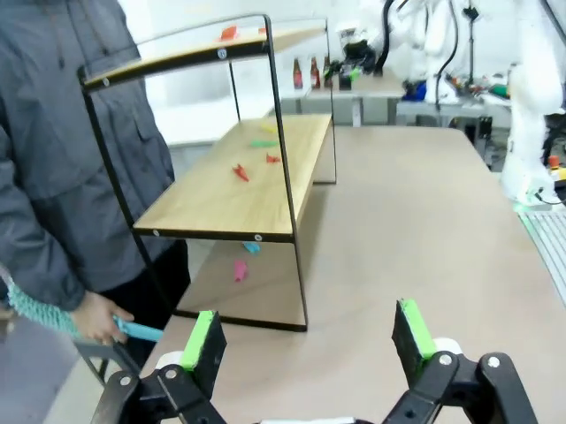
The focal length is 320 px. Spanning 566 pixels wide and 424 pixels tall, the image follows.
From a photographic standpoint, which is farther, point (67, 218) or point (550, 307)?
point (67, 218)

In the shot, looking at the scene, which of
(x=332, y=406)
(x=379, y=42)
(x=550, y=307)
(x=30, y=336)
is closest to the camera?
(x=332, y=406)

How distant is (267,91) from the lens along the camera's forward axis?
2.087 m

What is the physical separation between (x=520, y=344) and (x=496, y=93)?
2026mm

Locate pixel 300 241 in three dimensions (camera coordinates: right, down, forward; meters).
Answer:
(0.024, 0.042, 0.563)

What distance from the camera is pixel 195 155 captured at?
126.0 centimetres

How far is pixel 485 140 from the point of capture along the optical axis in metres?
1.789

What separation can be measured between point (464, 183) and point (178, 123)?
1.258 m

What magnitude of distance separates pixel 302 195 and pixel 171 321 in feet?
0.884

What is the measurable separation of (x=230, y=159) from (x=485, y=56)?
3.373 metres

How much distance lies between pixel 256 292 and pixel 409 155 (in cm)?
57.5

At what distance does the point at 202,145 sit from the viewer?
3.852 feet

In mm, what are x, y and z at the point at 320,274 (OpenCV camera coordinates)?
(52, 87, 488)

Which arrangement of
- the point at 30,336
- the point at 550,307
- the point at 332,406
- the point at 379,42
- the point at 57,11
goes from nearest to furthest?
the point at 332,406 → the point at 550,307 → the point at 57,11 → the point at 379,42 → the point at 30,336

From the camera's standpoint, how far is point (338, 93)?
1.904 m

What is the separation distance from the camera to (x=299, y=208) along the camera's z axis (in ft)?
1.162

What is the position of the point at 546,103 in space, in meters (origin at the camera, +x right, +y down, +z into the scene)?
(0.651, -0.286, 0.578)

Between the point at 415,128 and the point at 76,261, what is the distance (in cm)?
101.1

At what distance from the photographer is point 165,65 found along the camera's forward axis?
239 mm

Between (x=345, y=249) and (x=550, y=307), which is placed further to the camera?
(x=345, y=249)

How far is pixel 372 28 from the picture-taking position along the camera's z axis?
0.828m

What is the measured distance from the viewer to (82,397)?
108.9 centimetres
